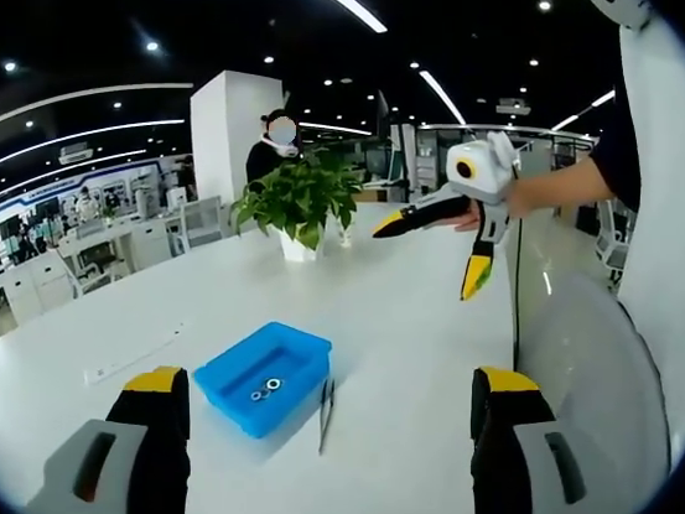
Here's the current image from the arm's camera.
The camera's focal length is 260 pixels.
Pixel 307,110 nearer to the lens than pixel 209,69?

No.

Tell me the distance between pixel 307,110 and pixel 185,195. [meters] Just the number.

3.21

If I'm looking through this camera, how far away is pixel 185,195 (meters)? Just the number.

3.02

How far from the camera would you say pixel 233,87 is (meters)? Just the number.

2.69

